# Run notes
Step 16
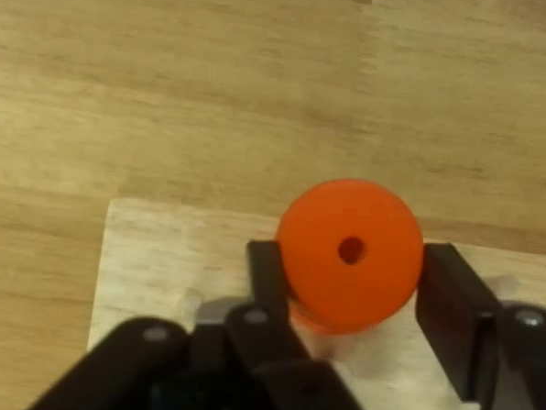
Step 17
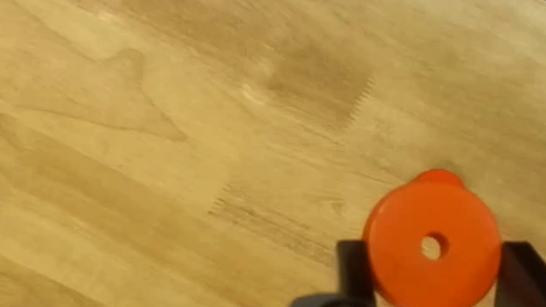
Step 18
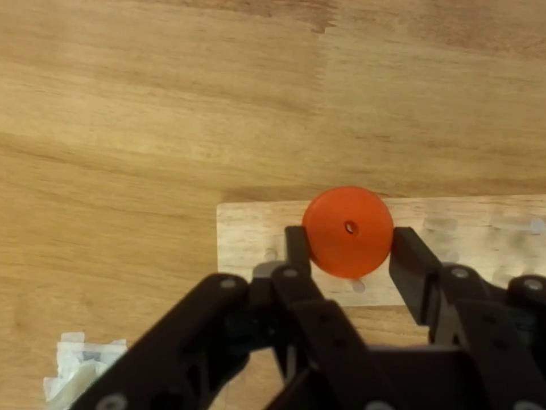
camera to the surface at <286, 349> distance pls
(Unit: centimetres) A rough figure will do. approximately 11cm
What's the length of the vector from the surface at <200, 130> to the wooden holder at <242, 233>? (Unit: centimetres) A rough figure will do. approximately 6cm
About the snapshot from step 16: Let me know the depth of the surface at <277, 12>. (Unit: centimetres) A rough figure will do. approximately 22cm
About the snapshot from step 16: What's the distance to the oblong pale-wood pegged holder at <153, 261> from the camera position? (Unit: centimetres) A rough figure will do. approximately 20cm
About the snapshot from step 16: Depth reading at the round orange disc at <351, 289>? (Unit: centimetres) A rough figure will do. approximately 16cm
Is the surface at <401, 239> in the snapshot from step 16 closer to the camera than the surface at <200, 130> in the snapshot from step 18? yes
